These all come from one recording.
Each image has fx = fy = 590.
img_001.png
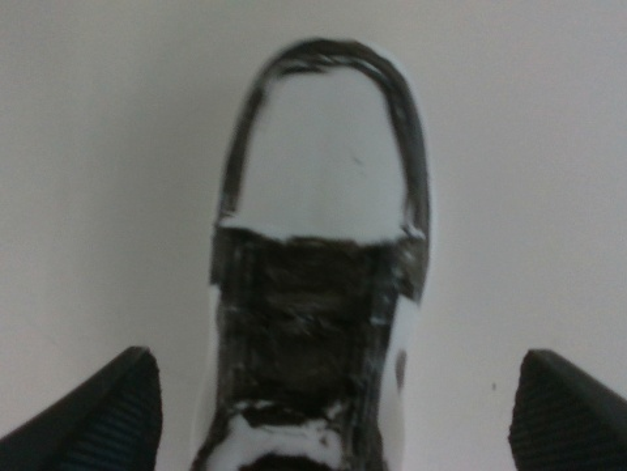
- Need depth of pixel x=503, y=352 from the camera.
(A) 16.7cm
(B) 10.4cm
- A
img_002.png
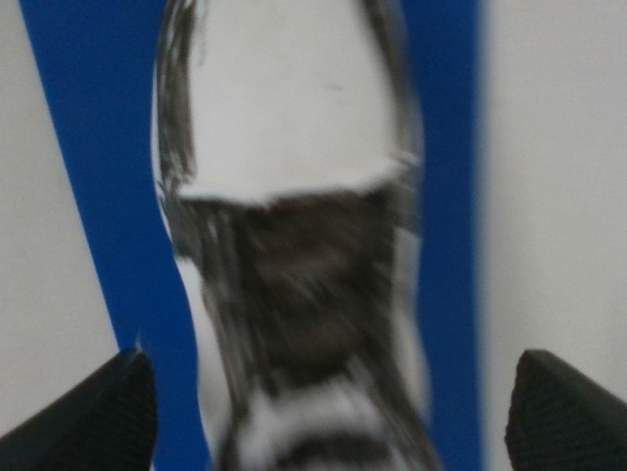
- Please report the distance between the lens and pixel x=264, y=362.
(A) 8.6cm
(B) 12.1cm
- B
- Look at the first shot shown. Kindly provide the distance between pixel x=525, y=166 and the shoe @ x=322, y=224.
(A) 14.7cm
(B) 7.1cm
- B
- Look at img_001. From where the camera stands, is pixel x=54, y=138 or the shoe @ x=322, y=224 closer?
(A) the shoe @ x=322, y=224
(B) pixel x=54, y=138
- A
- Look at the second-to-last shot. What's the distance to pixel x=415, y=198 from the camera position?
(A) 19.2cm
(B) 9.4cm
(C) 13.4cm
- C
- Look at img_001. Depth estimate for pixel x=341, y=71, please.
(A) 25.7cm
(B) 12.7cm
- B
